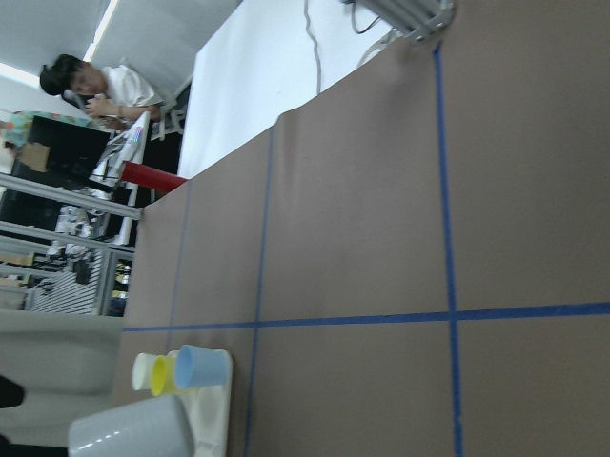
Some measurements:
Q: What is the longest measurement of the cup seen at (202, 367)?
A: 10.2 cm
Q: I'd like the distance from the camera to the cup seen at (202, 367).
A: 76.3 cm
